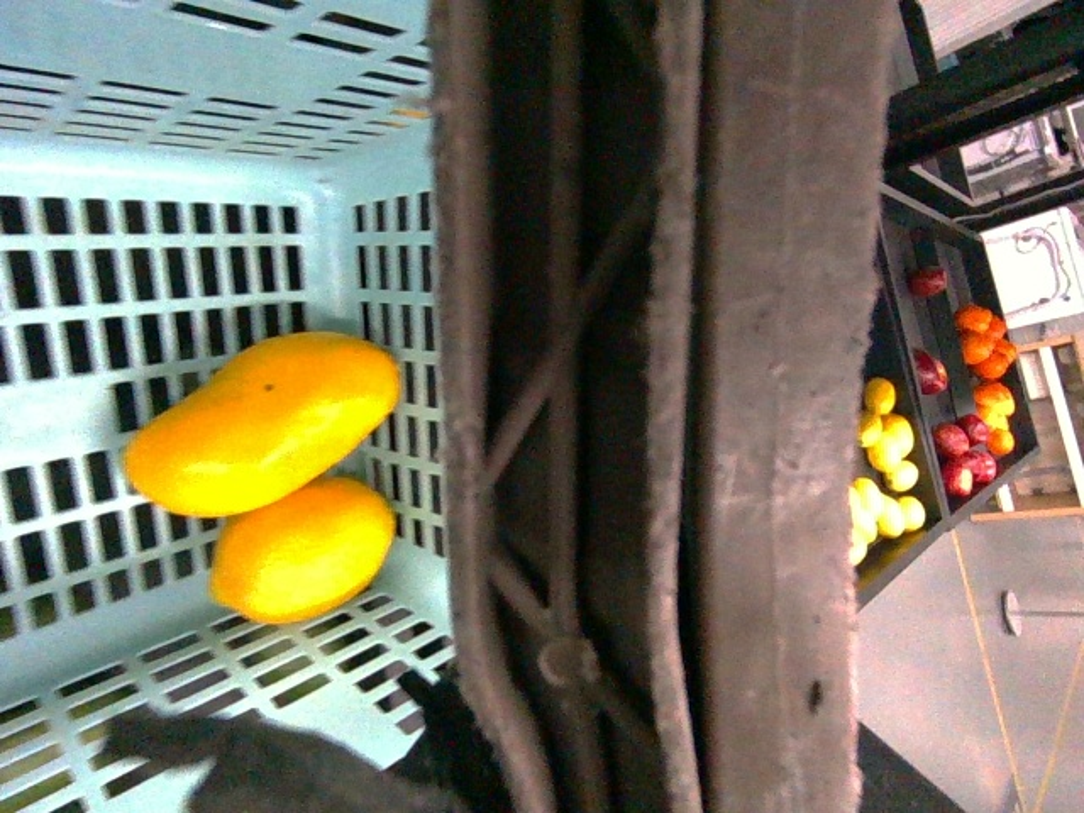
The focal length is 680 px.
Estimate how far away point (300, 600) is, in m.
0.291
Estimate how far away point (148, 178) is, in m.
0.272
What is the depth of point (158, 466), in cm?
25.5
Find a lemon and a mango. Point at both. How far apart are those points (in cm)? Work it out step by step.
Lemon: at (307, 546), depth ≈ 28.9 cm
Mango: at (263, 425), depth ≈ 26.3 cm
Gap across the image ≈ 5.3 cm
Depth gap = 28.9 - 26.3 = 2.6 cm
Distance = sqrt(gap across the image^2 + depth gap^2) = sqrt(5.3^2 + 2.6^2) = 5.9 cm
